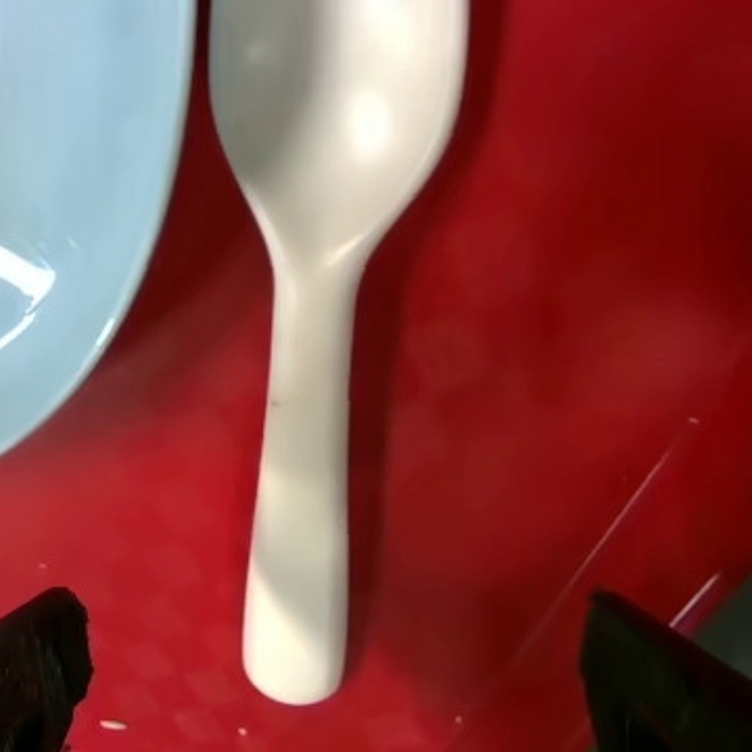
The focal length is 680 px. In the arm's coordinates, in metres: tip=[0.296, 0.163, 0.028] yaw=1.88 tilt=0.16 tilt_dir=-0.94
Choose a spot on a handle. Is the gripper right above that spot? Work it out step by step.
Handle: pixel (301, 502)
Spot straight below the gripper: (362, 468)
Offset right in the image ≈ -0.010 m
Offset up in the image ≈ -0.001 m
Image right, in the arm's axes = (cos(yaw), sin(yaw)) = (cos(1.88), sin(1.88)) = (-0.304, 0.953)
Image up, in the arm's axes = (-sin(yaw), cos(yaw)) = (-0.953, -0.304)
Move = offset right * image right + offset up * image up = -0.010 * (-0.304, 0.953) + (-0.001) * (-0.953, -0.304) = (0.004, -0.009) m
New position = tip + move = (0.296, 0.163) + (0.004, -0.009) = (0.300, 0.154) m
Length of the move = sqrt(0.004^2 + (-0.009)^2) = 0.010 m
Lined up (within 0.02 m)? 0.010 < 0.02, so yes
